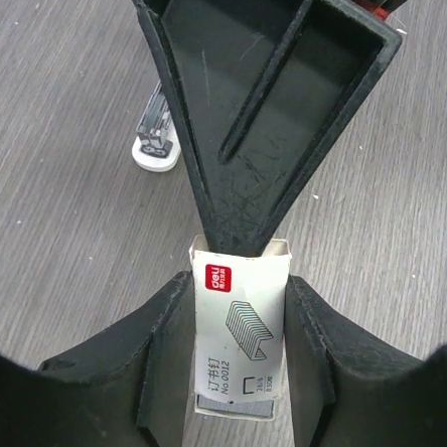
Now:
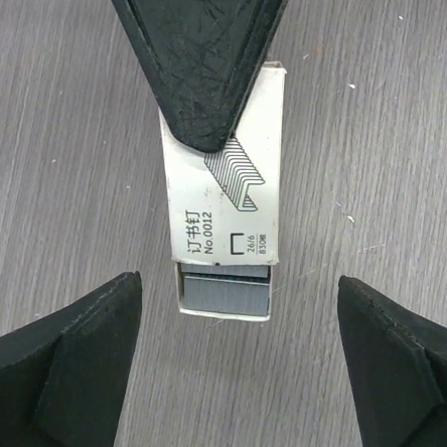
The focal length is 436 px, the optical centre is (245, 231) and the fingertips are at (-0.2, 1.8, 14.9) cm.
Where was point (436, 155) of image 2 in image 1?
[386, 267]
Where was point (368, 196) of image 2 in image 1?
[323, 297]
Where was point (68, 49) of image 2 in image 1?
[58, 124]
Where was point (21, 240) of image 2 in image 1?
out of view
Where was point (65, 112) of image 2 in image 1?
[42, 178]
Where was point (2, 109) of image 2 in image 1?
out of view
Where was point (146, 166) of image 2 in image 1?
[113, 241]
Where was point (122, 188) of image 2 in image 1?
[84, 258]
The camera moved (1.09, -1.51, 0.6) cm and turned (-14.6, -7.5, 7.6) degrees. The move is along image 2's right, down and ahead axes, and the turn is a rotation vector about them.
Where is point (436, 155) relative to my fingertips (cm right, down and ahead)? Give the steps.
In image 1: (386, 267)
Lens distortion: small
With the camera's turn undone = (386, 267) rotated by (14.6, 7.5, -7.6) degrees = (452, 130)
Disparity in y = 130 - 155 = -25 px
Pixels from centre = 130 - 231 = -101 px
Depth = (focal length * move down - pixels from centre * move ahead) / disparity = (436 * (-1.51) - (-101) * 0.6) / (-25) = (-658.36 - (-60.6)) / (-25) = -597.76 / (-25) = 23.9 cm
Right of the camera = (x - centre x) * depth / focal length = (436 - 245) * 23.9 / 436 = 10.5 cm
Down from the camera = (y - centre y) * depth / focal length = (155 - 231) * 23.9 / 436 = -4.2 cm
From the fingertips = (right, down, depth) - fingertips = (10.5, -4.2, 23.9) - (-0.2, 1.8, 14.9) = (10.7, -6.0, 9.0) cm
Would the fingertips close on that exact spot? no
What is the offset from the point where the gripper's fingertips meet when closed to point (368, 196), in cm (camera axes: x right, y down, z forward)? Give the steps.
In image 1: (323, 297)
Lens distortion: small
With the camera's turn undone = (323, 297) rotated by (14.6, 7.5, -7.6) degrees = (384, 171)
Disparity in y = 171 - 196 = -25 px
Pixels from centre = 171 - 231 = -60 px
Depth = (focal length * move down - pixels from centre * move ahead) / disparity = (436 * (-1.51) - (-60) * 0.6) / (-25) = (-658.36 - (-36)) / (-25) = -622.36 / (-25) = 24.9 cm
Right of the camera = (x - centre x) * depth / focal length = (368 - 245) * 24.9 / 436 = 7.0 cm
Down from the camera = (y - centre y) * depth / focal length = (196 - 231) * 24.9 / 436 = -2.0 cm
From the fingertips = (right, down, depth) - fingertips = (7.0, -2.0, 24.9) - (-0.2, 1.8, 14.9) = (7.2, -3.8, 10.0) cm
Would the fingertips close on that exact spot? no
